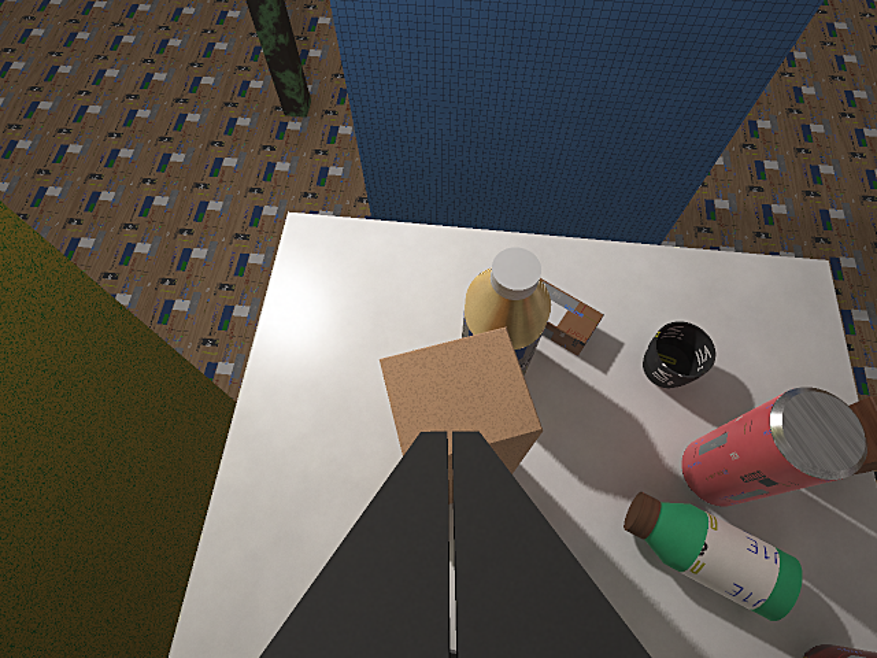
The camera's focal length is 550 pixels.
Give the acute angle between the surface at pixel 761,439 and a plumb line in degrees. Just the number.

0

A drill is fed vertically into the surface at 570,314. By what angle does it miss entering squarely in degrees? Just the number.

0

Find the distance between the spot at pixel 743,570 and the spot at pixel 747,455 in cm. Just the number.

8

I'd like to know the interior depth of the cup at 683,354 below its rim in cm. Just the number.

3

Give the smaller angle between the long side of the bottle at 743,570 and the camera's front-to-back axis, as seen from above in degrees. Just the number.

61

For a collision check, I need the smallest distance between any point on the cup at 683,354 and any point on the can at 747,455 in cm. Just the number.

4

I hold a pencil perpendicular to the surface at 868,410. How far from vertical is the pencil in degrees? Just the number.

89

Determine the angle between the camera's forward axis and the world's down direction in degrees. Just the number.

24

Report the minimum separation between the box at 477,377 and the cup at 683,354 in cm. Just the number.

14

